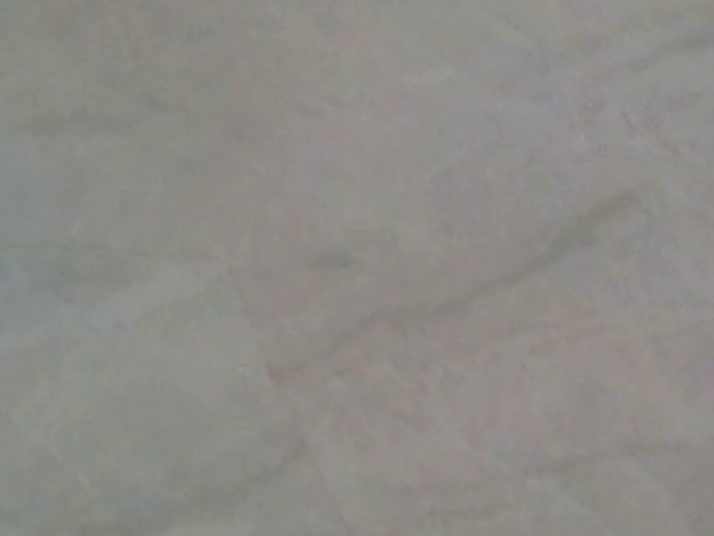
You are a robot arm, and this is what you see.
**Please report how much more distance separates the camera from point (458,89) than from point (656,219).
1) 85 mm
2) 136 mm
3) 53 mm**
3)

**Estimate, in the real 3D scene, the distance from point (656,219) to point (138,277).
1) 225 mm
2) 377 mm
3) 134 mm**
3)

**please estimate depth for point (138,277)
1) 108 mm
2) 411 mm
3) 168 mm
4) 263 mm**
4)

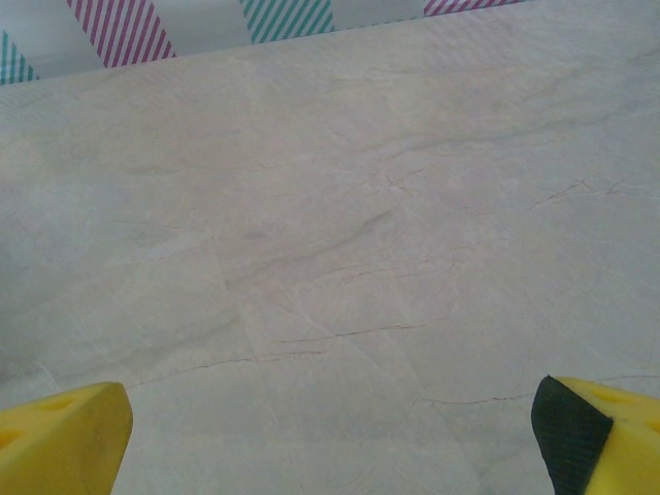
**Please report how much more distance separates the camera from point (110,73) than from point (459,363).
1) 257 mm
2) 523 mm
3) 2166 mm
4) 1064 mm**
1)

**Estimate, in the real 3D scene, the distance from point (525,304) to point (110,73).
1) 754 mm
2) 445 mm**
2)

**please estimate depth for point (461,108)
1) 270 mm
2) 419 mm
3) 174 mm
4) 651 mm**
1)

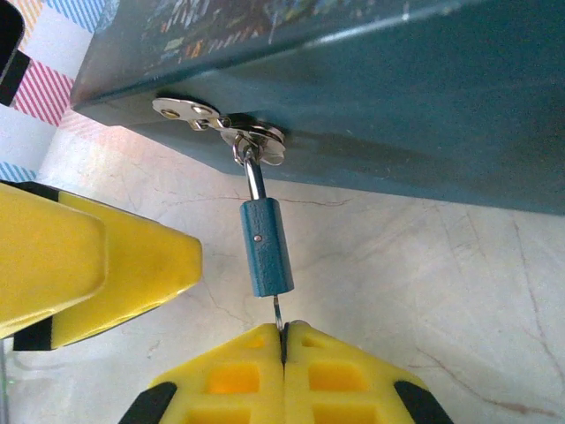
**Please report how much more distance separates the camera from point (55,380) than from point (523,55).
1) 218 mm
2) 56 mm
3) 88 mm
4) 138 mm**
1)

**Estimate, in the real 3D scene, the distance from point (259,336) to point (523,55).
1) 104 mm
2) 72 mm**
2)

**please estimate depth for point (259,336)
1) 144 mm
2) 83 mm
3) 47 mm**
2)

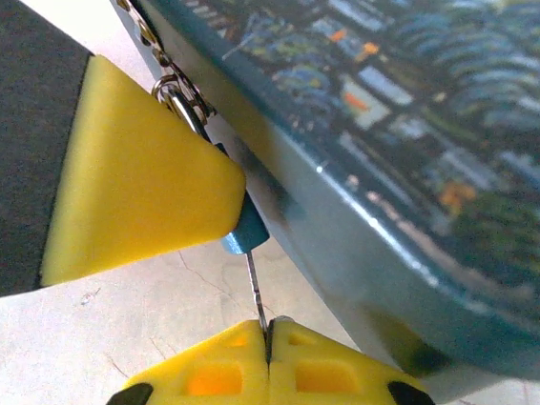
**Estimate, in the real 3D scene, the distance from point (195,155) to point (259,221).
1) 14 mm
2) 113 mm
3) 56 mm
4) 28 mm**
4)

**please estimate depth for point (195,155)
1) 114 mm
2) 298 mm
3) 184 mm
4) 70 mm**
4)

